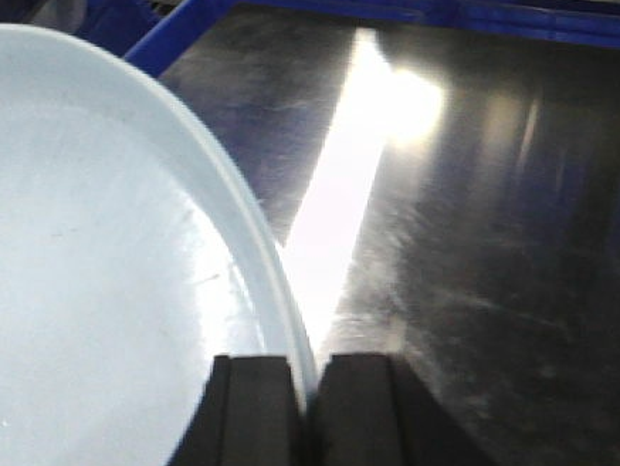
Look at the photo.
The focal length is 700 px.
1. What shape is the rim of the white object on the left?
The rim is curved, like part of a circle or oval.
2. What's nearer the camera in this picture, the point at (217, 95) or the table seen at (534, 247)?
table seen at (534, 247)
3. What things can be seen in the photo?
A white plate or bowl, a dark shiny surface, blue plastic edges and black gripper fingers.
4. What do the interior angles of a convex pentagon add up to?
The interior angles of a convex pentagon add up to 540 degrees.
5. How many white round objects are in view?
There is one white round object in view.
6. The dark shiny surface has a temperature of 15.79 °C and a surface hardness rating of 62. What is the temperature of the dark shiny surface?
The temperature of the dark shiny surface is 15.79 °C.
